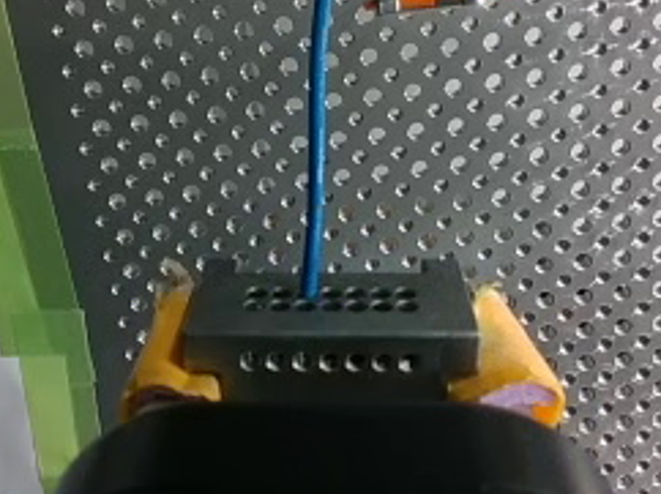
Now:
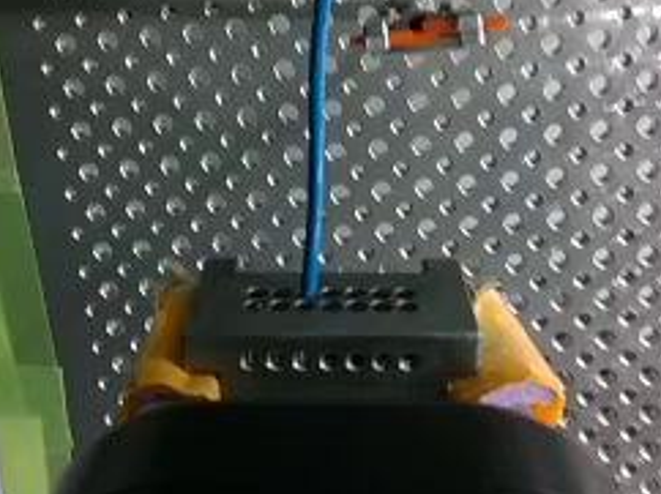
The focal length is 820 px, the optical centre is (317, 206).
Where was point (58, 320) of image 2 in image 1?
[78, 266]
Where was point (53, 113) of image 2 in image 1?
[65, 73]
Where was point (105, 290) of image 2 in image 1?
[121, 237]
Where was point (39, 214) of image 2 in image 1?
[55, 168]
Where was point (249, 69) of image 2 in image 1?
[251, 26]
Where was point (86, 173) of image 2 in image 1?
[99, 129]
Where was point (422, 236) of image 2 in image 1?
[415, 177]
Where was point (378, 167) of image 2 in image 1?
[373, 116]
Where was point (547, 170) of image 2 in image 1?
[529, 111]
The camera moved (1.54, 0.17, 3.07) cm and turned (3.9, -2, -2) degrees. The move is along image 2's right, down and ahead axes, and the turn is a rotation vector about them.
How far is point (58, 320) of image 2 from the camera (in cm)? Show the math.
Match in image 1: (78, 266)
Lens distortion: small
Without the rotation = (78, 266) rotated by (-3.9, 2, 2) degrees = (104, 314)
Disparity in x = 104 − 58 = 46 px
Pixels from centre = 104 − 317 = -213 px
Depth = (focal length × move right − pixels from centre × move ahead) / disparity = (820 × 1.54 − (-213) × 3.07) / 46 = (1262.8 − (-653.91)) / 46 = 1916.71 / 46 = 41.7 cm
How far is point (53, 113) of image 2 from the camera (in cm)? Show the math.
Match in image 1: (65, 73)
Lens distortion: small
Without the rotation = (65, 73) rotated by (-3.9, 2, 2) degrees = (102, 123)
Disparity in x = 102 − 53 = 49 px
Pixels from centre = 102 − 317 = -215 px
Depth = (focal length × move right − pixels from centre × move ahead) / disparity = (820 × 1.54 − (-215) × 3.07) / 49 = (1262.8 − (-660.05)) / 49 = 1922.85 / 49 = 39.2 cm
